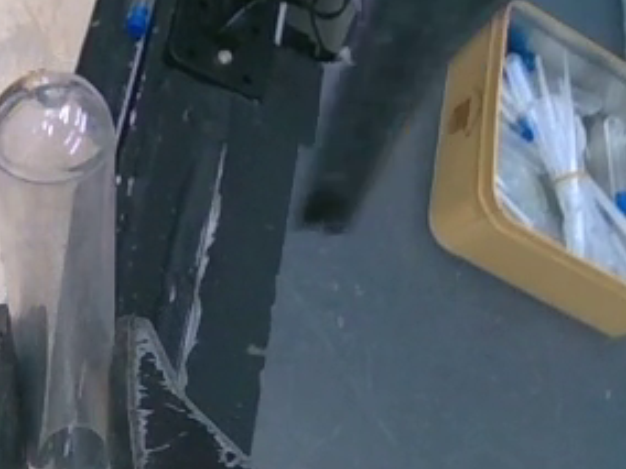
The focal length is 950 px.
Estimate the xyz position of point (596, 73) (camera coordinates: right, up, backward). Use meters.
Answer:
(0.207, 0.122, -0.762)

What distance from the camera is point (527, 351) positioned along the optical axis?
0.68 m

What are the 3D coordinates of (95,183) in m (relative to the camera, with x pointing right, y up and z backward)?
(-0.021, 0.005, -0.090)

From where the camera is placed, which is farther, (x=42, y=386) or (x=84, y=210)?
(x=42, y=386)

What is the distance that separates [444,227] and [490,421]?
125 mm

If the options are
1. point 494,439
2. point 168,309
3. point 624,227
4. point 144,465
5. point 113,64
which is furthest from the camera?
point 624,227

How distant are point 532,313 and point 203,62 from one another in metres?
0.29

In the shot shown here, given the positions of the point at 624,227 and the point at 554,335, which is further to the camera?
the point at 624,227

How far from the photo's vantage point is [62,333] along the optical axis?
10.9 cm

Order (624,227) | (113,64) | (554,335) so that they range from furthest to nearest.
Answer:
(624,227), (554,335), (113,64)

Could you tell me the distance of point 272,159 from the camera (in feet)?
1.97

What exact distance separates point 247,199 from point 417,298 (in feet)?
0.44

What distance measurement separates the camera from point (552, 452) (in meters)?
0.66

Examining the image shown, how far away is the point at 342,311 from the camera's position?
59.4cm

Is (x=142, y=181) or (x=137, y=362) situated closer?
(x=137, y=362)

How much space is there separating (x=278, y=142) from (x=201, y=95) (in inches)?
2.30

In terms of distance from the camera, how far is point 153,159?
550 millimetres

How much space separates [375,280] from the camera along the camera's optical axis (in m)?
0.62

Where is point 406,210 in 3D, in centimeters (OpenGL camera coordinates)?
(5.9, 1.7, -65.7)

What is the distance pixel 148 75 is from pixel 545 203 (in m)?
0.31

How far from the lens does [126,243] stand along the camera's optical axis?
0.52 m

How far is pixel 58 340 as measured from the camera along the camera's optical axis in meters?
0.11
